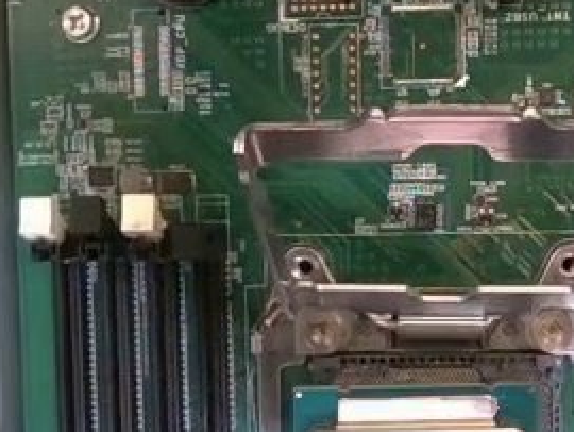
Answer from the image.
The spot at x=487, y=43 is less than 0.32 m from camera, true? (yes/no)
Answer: yes
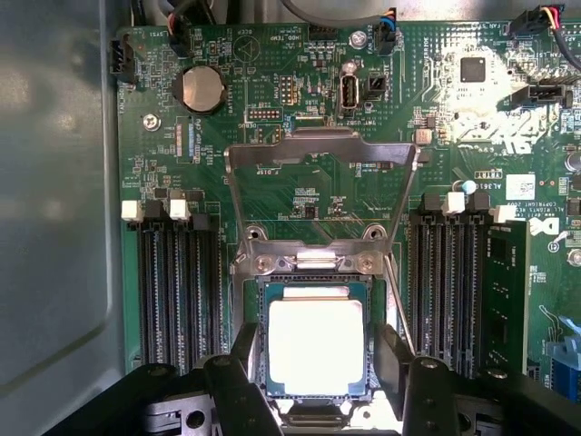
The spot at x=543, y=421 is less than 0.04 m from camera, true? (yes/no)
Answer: no
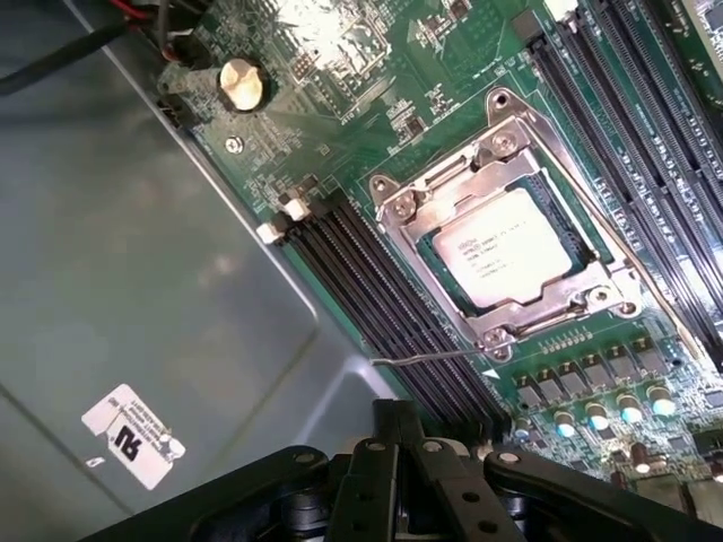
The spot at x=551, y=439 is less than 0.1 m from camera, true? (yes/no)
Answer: no
